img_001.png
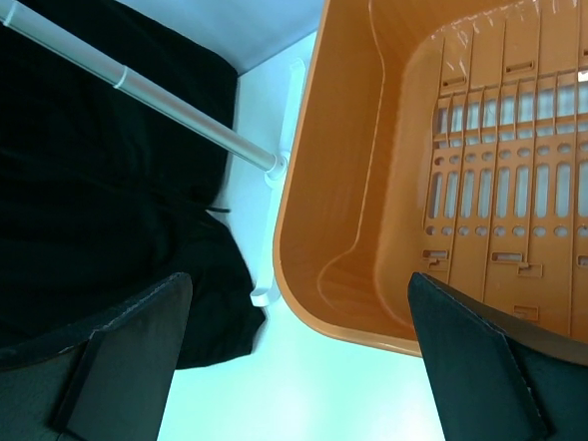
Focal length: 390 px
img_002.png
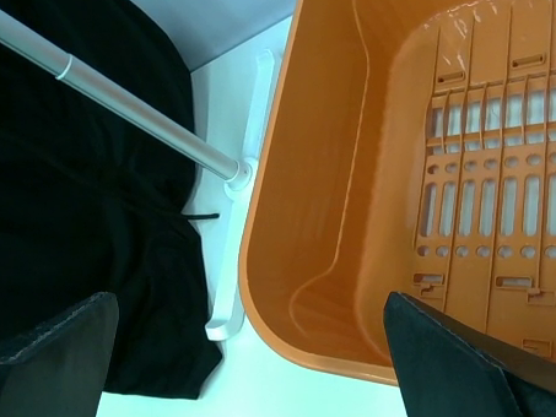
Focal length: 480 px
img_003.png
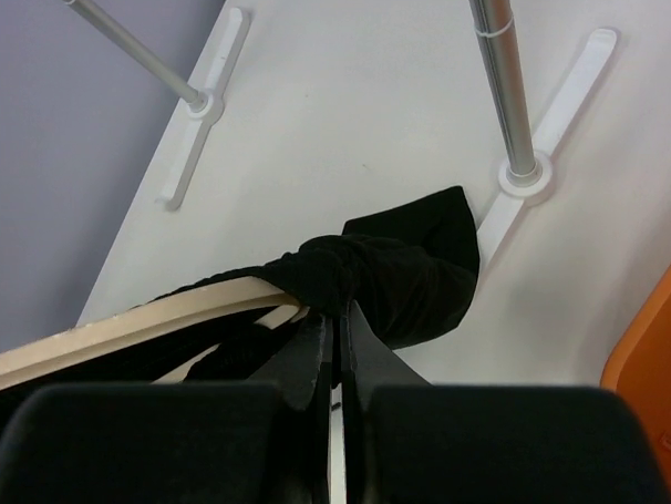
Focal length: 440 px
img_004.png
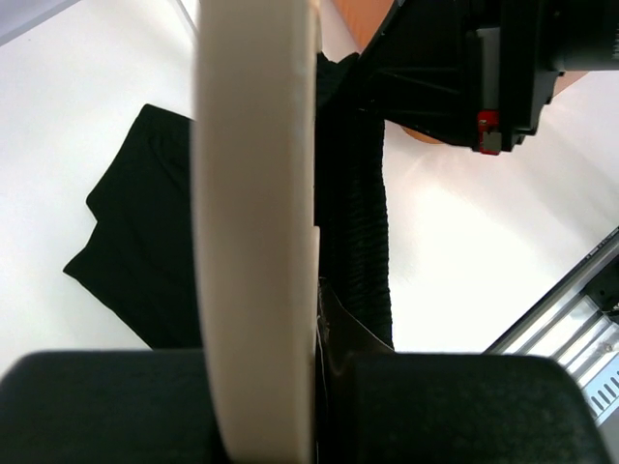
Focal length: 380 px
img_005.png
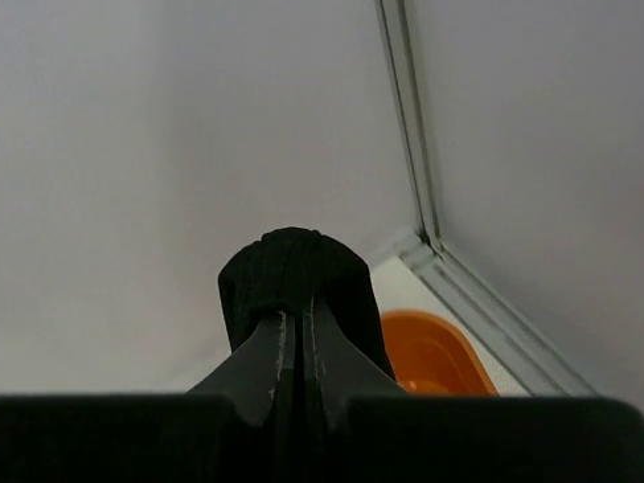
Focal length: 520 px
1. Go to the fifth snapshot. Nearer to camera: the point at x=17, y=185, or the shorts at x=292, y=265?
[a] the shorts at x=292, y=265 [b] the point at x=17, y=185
a
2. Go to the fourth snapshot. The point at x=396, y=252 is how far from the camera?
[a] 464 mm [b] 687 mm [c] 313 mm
a
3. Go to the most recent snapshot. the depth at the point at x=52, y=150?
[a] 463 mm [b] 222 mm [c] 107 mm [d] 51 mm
a
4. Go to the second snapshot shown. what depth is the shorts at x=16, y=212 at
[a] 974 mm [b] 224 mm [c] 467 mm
c
